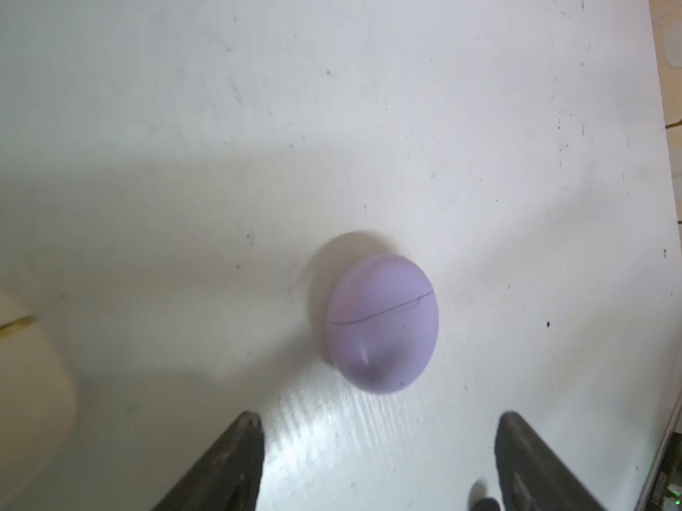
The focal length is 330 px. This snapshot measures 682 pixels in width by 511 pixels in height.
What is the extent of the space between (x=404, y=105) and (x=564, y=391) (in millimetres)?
219

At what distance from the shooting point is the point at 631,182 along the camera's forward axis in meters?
0.313

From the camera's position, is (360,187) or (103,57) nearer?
(103,57)

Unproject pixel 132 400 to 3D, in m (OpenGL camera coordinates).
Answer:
(-0.056, -0.037, -0.099)

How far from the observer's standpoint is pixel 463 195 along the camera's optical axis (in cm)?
17.0

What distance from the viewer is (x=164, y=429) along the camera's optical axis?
103mm

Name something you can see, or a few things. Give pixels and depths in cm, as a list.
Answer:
- closed lavender case (380, 315): 11.7 cm

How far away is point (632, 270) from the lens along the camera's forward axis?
30.5 cm

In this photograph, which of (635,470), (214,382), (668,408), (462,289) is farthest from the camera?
(668,408)

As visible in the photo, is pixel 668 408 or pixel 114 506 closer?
pixel 114 506

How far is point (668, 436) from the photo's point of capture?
0.348 m

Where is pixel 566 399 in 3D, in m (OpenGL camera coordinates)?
(0.165, -0.098, -0.223)

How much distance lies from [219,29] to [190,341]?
94mm

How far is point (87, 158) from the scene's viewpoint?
9.5 centimetres

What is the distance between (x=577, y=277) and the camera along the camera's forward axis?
0.784 feet

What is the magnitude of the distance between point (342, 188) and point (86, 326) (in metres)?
0.087

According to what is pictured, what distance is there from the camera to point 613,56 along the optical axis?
11.87 inches
